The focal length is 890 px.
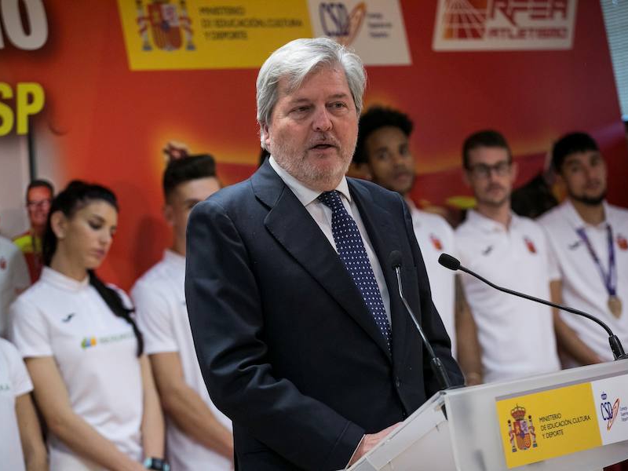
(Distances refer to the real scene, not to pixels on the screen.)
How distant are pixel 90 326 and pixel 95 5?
168cm

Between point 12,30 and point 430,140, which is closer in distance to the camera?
point 12,30

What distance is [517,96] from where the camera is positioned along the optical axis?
589 cm

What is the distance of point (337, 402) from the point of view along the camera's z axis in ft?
6.47

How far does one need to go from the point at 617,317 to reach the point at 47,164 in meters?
3.55

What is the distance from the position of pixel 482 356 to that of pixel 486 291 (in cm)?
39

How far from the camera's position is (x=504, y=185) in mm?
5494

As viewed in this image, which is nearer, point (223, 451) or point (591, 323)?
point (223, 451)

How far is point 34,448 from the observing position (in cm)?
407

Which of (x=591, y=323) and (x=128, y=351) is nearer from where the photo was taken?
(x=128, y=351)

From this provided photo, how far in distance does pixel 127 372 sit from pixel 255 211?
2.47 metres

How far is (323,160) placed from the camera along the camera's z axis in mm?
2115

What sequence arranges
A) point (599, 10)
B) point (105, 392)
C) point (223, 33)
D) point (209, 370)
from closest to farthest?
point (209, 370), point (105, 392), point (223, 33), point (599, 10)

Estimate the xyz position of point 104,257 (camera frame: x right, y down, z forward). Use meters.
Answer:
(-1.05, 0.11, 4.47)

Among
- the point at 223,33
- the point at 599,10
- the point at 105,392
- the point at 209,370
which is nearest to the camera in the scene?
the point at 209,370

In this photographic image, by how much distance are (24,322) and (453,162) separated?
2.79 meters

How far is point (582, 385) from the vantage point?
1.75 meters

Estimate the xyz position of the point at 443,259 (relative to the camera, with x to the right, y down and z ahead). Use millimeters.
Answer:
(291, 54, 1989)

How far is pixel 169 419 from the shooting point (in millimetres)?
4505

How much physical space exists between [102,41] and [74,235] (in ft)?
3.50

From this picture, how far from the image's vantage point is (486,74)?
5822 millimetres

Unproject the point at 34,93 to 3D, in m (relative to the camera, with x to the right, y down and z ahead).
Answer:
(-1.39, -0.70, 4.43)

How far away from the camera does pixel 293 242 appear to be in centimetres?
203
